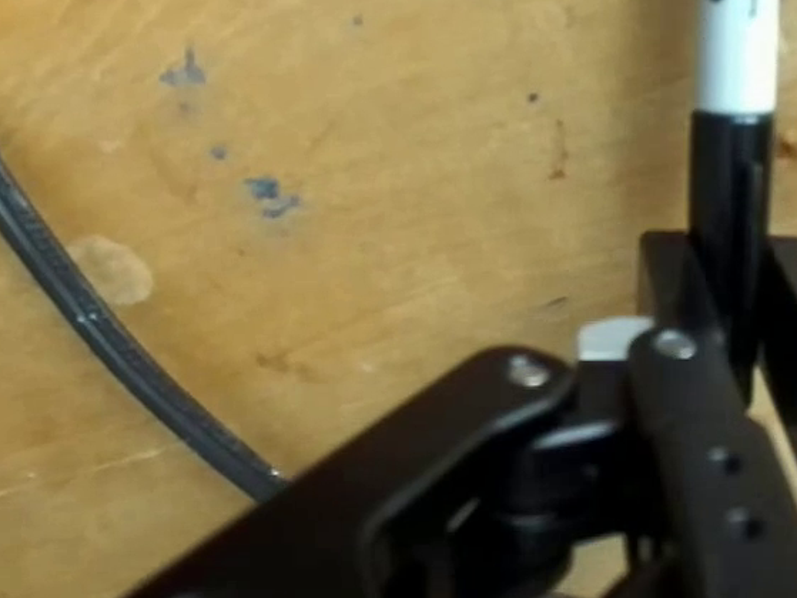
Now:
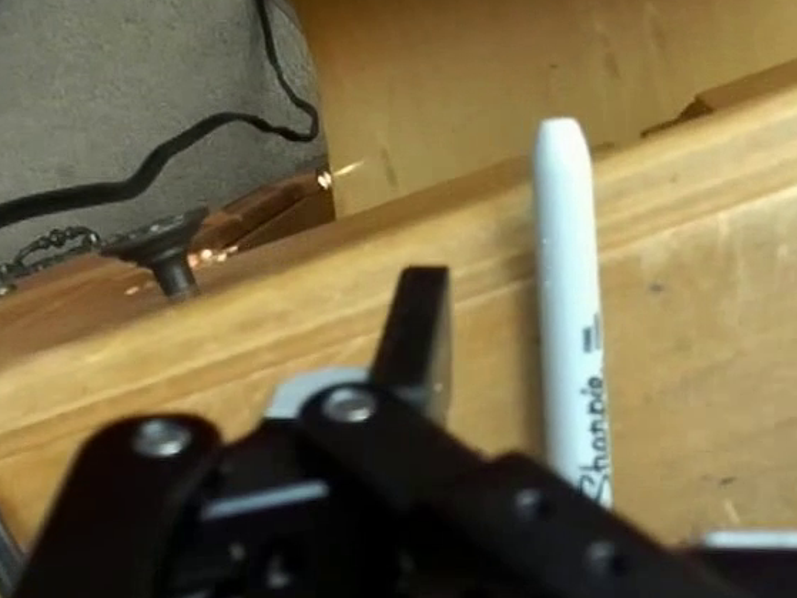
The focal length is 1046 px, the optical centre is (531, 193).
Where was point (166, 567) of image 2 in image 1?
on the gripper
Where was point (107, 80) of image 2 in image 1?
out of view
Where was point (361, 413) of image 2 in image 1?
on the gripper
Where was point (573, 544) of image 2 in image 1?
on the gripper
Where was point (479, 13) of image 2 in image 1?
out of view
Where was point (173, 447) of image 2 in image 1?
on the gripper
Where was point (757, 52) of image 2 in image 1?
out of view
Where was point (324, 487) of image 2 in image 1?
on the gripper
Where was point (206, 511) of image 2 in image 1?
on the gripper
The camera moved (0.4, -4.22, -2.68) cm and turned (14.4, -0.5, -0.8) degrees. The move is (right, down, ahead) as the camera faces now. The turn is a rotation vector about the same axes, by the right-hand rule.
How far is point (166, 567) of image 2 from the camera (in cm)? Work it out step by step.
Match in image 1: it moves with the camera, so can't triangulate
Depth ≈ 9.0 cm
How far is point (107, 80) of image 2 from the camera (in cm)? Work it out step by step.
Match in image 1: out of view, so can't triangulate
Depth ≈ 96.8 cm
